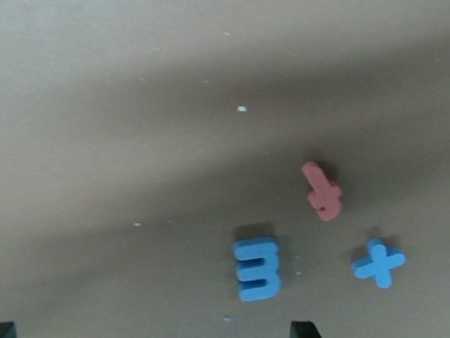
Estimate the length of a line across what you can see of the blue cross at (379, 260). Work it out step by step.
Real span ≈ 2.1 cm
Opposite edges: (369, 278), (388, 247)
Span in pixels = sqrt((388 - 369)^2 + (278 - 247)^2) = 36 px
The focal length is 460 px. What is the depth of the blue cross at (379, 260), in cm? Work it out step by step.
Distance = focal length * real span / span in pixels = 460 * 2.1 / 36 = 26.8 cm
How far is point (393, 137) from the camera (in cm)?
25.0
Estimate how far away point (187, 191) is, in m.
0.253
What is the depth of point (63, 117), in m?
0.237
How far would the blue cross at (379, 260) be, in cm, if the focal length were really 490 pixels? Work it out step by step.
Distance = focal length * real span / span in pixels = 490 * 2.1 / 36 = 28.6 cm
